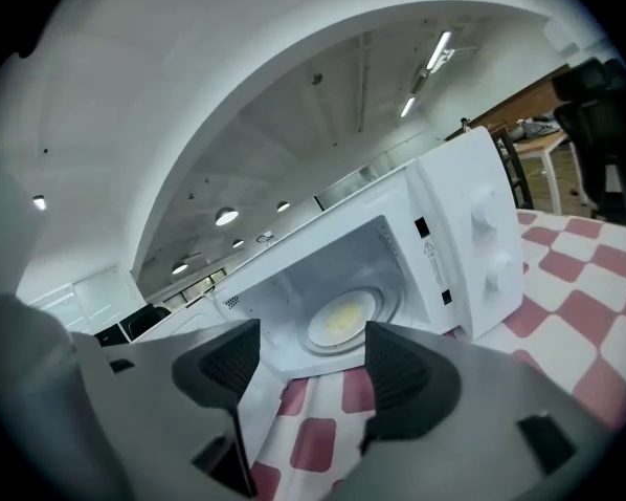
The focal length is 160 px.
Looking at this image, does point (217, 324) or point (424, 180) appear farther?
point (217, 324)

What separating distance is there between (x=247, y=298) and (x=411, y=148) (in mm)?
6107

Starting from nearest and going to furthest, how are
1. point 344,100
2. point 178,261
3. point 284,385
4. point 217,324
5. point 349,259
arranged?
point 217,324
point 284,385
point 349,259
point 344,100
point 178,261

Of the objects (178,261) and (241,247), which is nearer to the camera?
(178,261)

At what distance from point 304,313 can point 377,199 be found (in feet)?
1.202

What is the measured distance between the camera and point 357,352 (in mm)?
222

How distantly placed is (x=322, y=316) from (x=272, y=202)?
19.000 feet

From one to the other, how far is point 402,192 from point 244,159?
3.954 m

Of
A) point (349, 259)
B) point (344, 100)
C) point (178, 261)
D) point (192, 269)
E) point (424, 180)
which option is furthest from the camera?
point (192, 269)

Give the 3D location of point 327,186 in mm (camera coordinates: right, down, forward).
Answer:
(497, -2259, 5289)

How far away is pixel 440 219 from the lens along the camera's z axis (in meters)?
0.126

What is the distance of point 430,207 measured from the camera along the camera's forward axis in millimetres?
131

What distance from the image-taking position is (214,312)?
0.225 m

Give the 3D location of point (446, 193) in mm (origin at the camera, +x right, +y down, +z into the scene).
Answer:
(119, -50, 112)

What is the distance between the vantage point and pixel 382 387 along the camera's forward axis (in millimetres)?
66

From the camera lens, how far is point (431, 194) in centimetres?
12.0

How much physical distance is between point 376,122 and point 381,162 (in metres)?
1.374

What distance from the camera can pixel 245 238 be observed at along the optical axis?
634.8 centimetres

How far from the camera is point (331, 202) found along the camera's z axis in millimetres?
5598

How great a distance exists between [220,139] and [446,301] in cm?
343.0

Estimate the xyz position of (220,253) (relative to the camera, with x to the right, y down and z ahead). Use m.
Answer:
(-3.633, 0.116, 5.699)

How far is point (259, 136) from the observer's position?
9.015ft

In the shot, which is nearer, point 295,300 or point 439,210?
point 439,210
